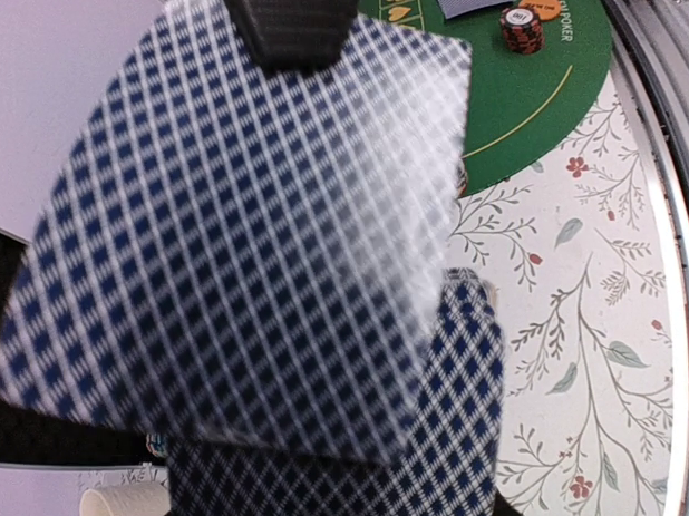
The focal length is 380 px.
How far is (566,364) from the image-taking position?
22.1 centimetres

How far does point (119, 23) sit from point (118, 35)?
2.6 cm

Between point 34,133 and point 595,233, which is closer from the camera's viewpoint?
point 595,233

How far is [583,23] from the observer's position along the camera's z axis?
0.937 ft

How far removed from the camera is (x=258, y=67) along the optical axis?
5.8cm

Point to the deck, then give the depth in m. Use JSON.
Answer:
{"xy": [458, 437], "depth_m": 0.048}

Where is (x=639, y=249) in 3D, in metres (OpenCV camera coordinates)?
(0.212, -0.006, 0.217)

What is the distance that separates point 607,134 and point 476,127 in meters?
0.12

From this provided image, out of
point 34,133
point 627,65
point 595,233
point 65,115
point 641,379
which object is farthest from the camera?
point 65,115

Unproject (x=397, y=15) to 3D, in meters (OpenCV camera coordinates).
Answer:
(0.067, -0.307, 0.411)

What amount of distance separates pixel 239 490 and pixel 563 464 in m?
0.24

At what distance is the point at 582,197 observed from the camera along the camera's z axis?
0.25 m

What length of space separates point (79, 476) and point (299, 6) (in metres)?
0.68

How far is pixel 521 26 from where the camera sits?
281mm

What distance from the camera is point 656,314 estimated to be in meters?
0.20

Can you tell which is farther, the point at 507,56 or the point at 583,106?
the point at 507,56

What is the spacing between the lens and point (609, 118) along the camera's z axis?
0.832 ft

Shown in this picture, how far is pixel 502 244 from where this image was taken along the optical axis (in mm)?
271
